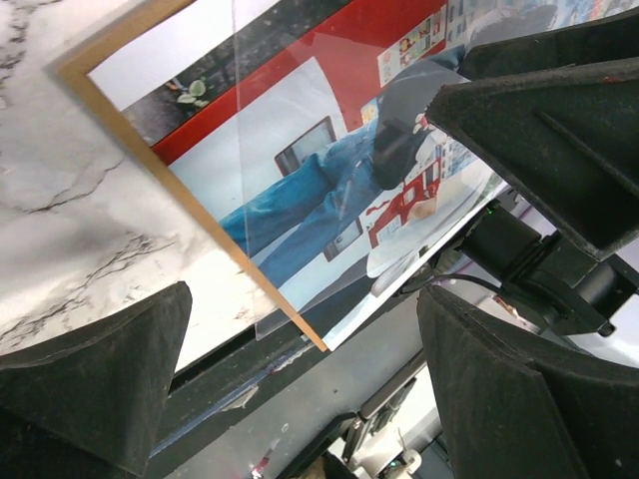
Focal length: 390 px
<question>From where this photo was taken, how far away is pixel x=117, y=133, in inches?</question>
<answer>4.6 in</answer>
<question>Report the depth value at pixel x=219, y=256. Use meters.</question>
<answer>0.193 m</answer>
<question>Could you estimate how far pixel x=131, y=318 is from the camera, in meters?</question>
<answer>0.103 m</answer>
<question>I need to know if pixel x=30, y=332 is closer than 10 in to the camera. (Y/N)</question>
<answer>Y</answer>
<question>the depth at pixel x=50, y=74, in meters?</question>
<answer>0.100 m</answer>
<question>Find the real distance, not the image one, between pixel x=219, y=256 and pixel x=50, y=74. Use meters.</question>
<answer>0.107 m</answer>
